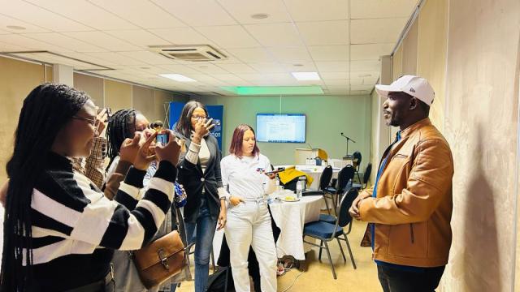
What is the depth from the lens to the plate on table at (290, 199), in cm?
368.2
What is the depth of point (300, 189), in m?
3.877
